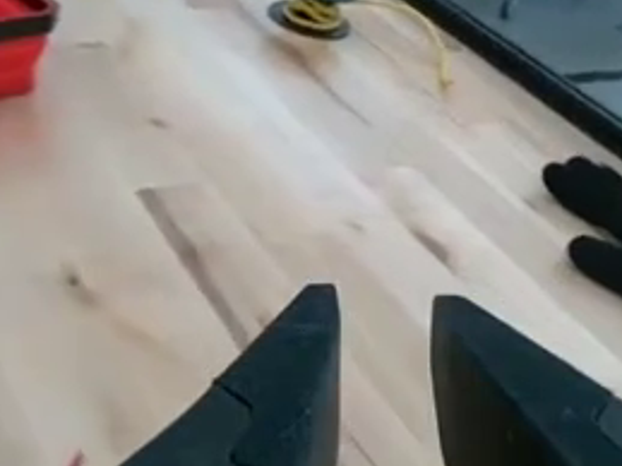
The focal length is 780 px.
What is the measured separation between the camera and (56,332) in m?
0.315

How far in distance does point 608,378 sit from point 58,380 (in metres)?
0.250

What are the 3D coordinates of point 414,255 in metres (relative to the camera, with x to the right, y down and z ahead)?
(0.054, 0.012, 0.412)

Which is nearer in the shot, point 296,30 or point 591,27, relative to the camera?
point 296,30

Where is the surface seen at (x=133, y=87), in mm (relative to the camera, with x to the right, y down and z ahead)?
(-110, -90, 476)

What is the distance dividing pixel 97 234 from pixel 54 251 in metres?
0.023

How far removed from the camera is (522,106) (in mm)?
597

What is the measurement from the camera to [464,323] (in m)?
0.093

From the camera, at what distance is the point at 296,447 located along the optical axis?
6.5 cm

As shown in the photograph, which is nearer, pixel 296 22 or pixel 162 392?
pixel 162 392

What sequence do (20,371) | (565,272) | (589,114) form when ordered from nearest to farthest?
(20,371) → (565,272) → (589,114)

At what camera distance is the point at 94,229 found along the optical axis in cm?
36.8

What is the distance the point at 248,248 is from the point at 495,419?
309 millimetres

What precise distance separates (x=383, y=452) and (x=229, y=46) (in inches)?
13.41

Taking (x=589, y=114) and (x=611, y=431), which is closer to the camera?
(x=611, y=431)

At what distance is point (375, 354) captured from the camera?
34.9 cm

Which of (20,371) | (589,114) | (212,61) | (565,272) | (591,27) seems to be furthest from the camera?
(591,27)

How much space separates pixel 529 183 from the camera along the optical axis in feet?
1.653

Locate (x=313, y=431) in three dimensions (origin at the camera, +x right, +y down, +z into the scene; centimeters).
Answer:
(0.0, 1.7, 6.9)

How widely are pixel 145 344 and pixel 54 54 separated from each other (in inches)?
9.68

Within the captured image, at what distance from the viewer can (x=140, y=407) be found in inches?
11.69

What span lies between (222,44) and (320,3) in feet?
0.307

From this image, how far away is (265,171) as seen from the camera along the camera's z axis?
44.0cm
